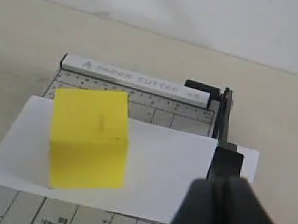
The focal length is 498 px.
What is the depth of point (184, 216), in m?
0.096
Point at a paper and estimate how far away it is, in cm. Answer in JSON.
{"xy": [168, 167], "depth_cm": 46.6}
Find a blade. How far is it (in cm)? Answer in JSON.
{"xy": [224, 124], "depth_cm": 51.0}
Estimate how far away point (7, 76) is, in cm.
56.8
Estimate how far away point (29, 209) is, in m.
0.409
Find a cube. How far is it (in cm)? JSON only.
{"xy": [89, 137], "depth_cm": 39.8}
